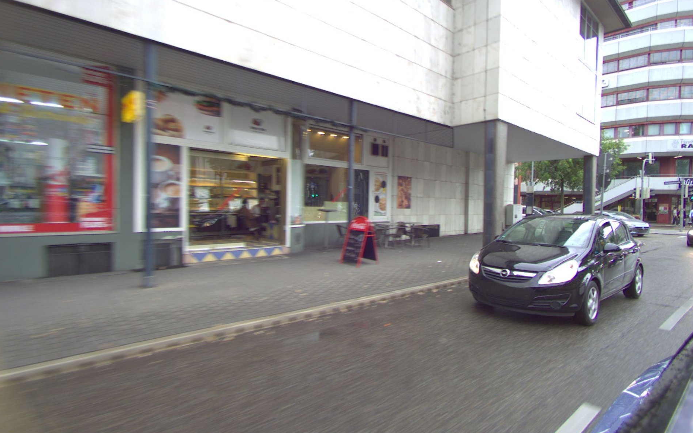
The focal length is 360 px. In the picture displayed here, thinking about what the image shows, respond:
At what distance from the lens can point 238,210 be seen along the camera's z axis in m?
10.6

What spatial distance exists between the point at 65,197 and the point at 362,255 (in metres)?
5.71

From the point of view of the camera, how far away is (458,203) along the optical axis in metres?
16.4

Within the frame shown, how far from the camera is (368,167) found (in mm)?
12412

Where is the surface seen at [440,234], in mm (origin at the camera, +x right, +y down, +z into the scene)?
(4014, 717, 15467)

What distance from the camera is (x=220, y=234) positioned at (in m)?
11.6

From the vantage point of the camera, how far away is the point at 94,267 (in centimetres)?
672

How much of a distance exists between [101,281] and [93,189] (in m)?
1.70

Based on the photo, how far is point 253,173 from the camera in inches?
516

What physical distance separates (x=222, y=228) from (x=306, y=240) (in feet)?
9.97

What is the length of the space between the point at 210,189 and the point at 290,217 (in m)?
4.26

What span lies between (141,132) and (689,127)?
4836 centimetres

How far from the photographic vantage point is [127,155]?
22.5 ft

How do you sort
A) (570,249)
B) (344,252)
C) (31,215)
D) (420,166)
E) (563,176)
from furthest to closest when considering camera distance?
(563,176), (420,166), (344,252), (31,215), (570,249)

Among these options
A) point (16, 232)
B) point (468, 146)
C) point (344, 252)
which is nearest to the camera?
point (16, 232)

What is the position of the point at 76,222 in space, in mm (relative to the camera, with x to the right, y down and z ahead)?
(-4786, 96, 6402)

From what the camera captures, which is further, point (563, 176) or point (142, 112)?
point (563, 176)

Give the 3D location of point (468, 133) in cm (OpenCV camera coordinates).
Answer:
(431, -283, 1285)

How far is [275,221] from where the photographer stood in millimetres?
10040

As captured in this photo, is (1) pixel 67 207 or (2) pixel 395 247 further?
(2) pixel 395 247

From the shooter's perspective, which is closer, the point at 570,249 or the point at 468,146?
the point at 570,249

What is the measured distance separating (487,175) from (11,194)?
10.7 m

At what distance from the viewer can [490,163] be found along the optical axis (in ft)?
34.7
